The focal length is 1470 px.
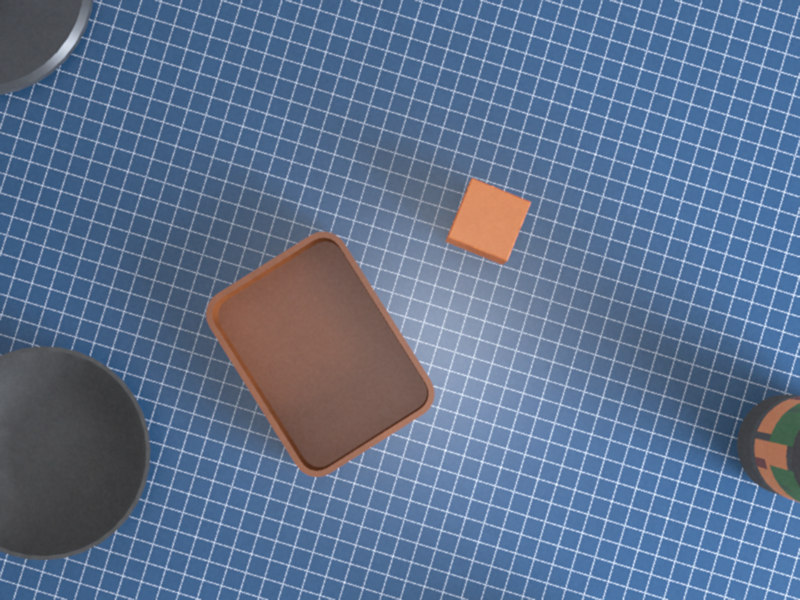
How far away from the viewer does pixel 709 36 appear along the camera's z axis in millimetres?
1124

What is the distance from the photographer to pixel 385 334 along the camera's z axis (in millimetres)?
1110

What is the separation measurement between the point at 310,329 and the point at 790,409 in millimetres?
354

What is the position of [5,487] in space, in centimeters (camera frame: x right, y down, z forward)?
(-29.5, 14.0, 110.1)

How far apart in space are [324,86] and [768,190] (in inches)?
13.67

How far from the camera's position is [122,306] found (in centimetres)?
111.2

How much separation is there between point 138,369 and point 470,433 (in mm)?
255

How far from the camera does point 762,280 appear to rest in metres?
1.117

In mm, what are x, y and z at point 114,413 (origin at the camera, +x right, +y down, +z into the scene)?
(-213, 85, 1098)

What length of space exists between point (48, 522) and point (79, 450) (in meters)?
0.058

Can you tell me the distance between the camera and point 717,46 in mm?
1123

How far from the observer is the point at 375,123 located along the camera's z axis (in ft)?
3.671

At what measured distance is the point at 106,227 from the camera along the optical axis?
1114 mm

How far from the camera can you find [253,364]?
1.108m
